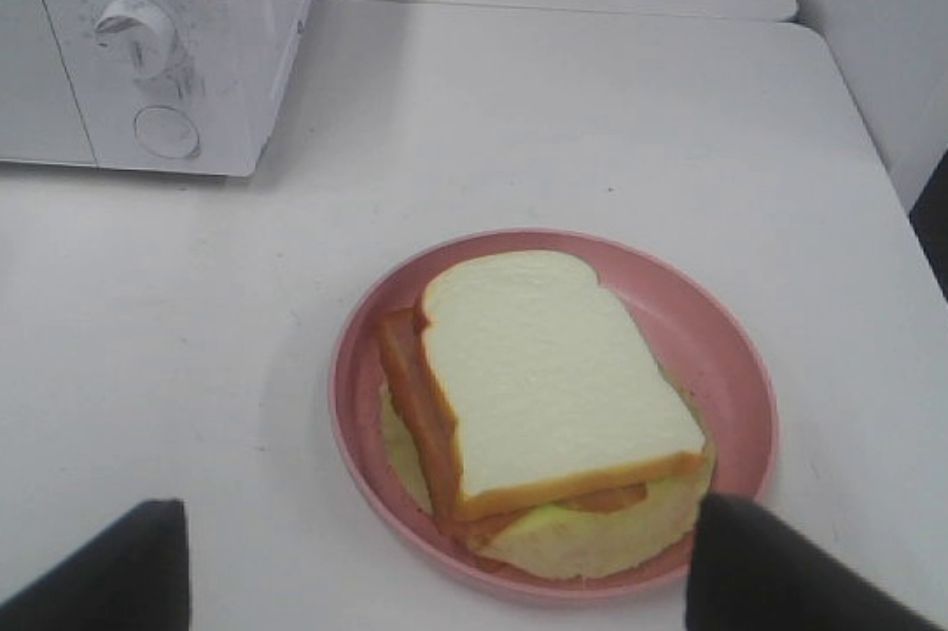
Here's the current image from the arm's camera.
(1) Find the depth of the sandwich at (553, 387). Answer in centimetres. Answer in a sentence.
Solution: The sandwich at (553, 387) sits 38.1 cm from the camera.
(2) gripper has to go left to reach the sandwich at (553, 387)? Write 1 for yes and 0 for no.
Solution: 0
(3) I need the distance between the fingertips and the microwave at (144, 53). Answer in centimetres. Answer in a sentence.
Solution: The Euclidean distance from the gripper fingertips to the microwave at (144, 53) is 39.2 cm.
